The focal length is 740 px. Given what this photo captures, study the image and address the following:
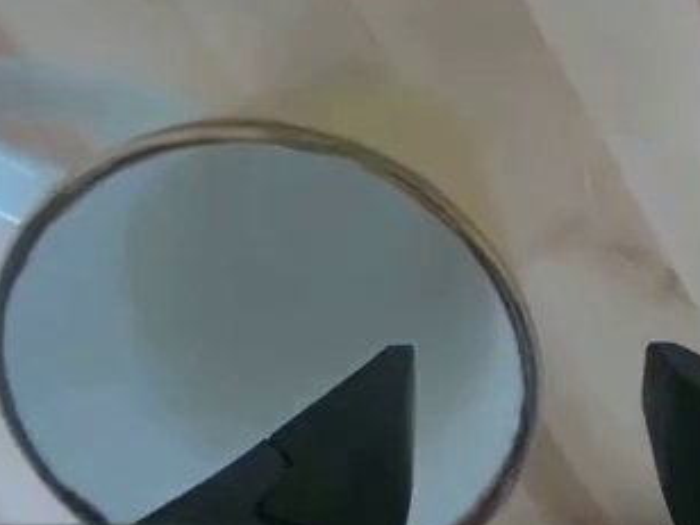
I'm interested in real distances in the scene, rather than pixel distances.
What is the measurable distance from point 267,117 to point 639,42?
115 millimetres

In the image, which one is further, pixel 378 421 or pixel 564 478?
pixel 564 478

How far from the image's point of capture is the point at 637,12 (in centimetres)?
20.4

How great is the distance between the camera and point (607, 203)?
0.23 metres

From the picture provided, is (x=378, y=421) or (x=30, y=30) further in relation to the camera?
(x=30, y=30)

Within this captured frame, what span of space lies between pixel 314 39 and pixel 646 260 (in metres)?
0.13

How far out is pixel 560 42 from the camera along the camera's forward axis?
21.1cm

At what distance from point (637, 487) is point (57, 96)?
24.2 cm

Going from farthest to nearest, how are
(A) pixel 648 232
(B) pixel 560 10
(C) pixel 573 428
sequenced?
1. (C) pixel 573 428
2. (A) pixel 648 232
3. (B) pixel 560 10

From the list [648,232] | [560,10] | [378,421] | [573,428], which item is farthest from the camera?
[573,428]

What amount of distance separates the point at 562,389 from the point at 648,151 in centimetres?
9.0

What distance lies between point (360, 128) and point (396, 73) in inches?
0.81

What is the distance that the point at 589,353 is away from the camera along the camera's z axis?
249 mm

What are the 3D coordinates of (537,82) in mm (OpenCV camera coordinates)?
(57, -54, 216)

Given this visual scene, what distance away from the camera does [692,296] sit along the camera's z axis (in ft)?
0.77

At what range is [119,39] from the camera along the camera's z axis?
0.23 meters

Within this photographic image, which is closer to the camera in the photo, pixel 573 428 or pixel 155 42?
pixel 155 42

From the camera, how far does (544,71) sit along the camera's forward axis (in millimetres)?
215

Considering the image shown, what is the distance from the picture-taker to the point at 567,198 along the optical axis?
0.750ft

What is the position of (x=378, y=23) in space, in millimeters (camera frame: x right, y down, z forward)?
(9, -71, 217)

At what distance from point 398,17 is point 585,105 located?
6.2 centimetres

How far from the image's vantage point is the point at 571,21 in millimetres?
208

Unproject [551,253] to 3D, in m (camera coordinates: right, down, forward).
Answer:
(0.066, -0.003, 0.237)
